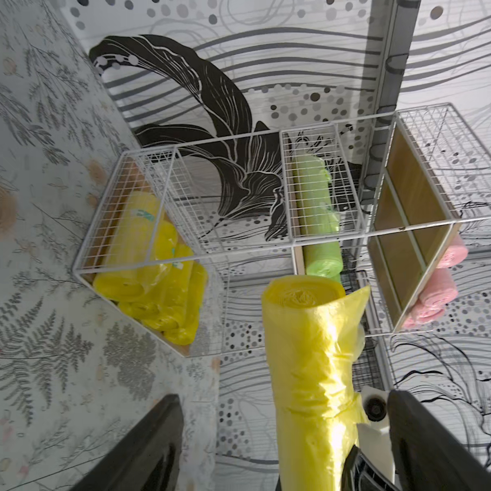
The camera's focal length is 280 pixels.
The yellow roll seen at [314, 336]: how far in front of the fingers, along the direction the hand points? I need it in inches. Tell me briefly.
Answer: The approach-axis offset between the TCP and the yellow roll seen at [314, 336] is 1.6 in.
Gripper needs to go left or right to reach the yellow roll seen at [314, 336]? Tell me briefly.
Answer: Relative to the gripper, the yellow roll seen at [314, 336] is on the right.
